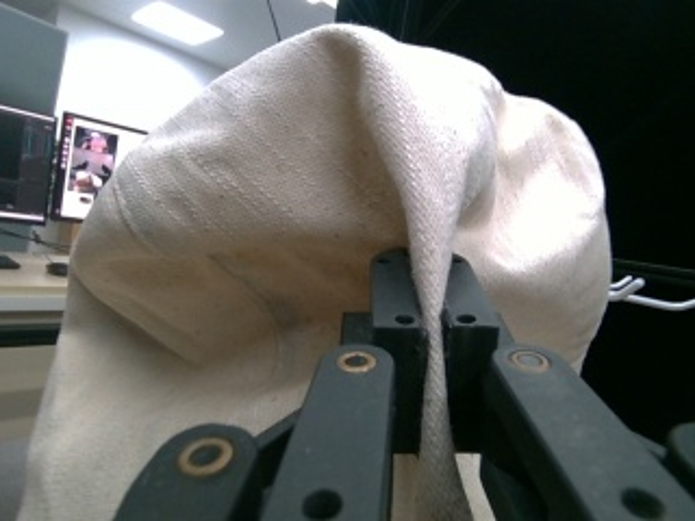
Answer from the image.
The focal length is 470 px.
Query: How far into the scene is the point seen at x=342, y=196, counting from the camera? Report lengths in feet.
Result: 0.4 ft
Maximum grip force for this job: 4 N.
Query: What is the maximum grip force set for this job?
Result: 4 N
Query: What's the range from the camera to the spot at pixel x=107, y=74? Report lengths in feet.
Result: 12.8 ft
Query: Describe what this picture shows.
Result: A black robotic gripper pinches a fold of cream cloth in a room with computer screens on the left and a dark backdrop on the right.
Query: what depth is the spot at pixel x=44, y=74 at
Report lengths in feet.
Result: 6.2 ft
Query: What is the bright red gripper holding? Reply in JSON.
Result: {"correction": "The gripper is black, not bright red.", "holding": "a fold of cream-colored fabric"}
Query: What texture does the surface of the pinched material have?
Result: A coarse woven texture
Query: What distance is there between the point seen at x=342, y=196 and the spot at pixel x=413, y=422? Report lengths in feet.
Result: 0.2 ft
